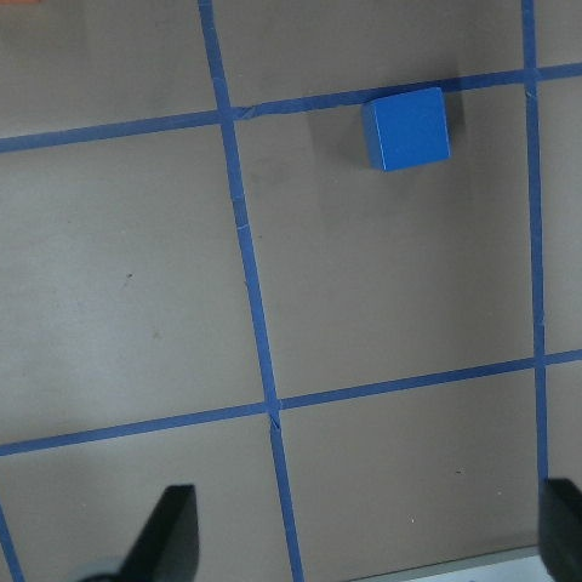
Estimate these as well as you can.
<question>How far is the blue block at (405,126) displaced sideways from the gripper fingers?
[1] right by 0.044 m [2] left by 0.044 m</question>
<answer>1</answer>
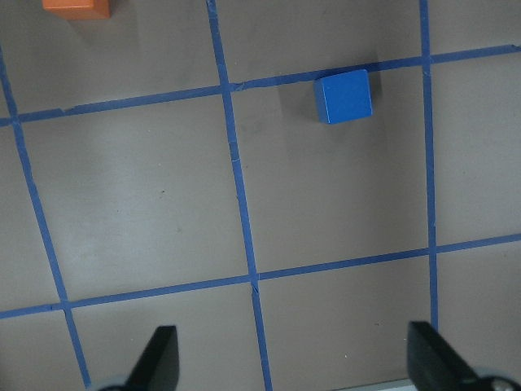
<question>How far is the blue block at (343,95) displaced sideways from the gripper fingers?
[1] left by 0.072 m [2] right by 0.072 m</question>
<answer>2</answer>
